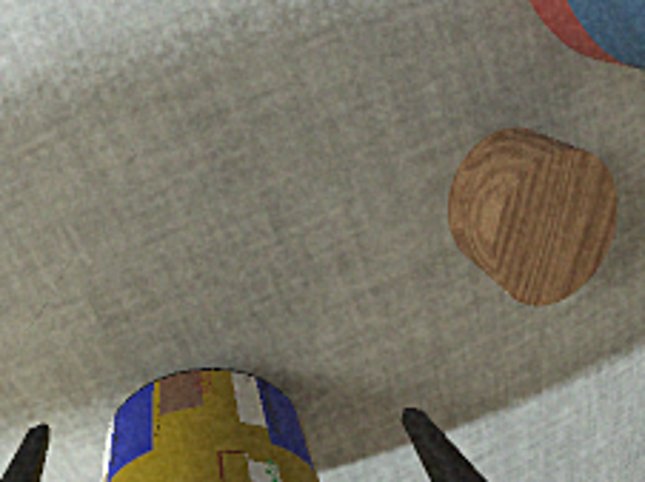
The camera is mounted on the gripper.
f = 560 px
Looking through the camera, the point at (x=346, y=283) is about 5 in away.
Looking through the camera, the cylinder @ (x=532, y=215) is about 5 in away.
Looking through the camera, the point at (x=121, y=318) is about 5 in away.
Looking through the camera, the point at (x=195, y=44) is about 4 in away.
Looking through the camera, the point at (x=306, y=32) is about 4 in away.
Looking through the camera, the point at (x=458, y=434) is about 7 in away.
